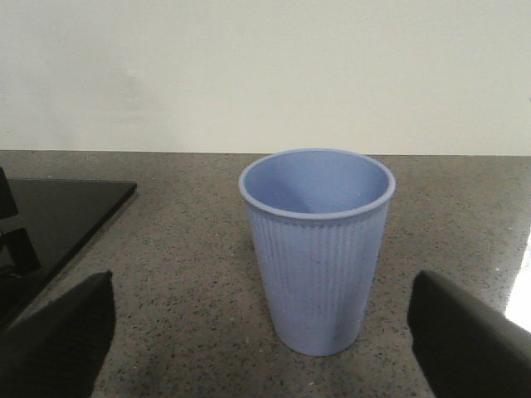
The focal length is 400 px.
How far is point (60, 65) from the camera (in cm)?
50.7
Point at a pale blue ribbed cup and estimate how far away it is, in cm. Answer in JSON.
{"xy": [318, 202], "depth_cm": 25.3}
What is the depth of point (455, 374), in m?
0.084
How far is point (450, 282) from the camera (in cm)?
9.4
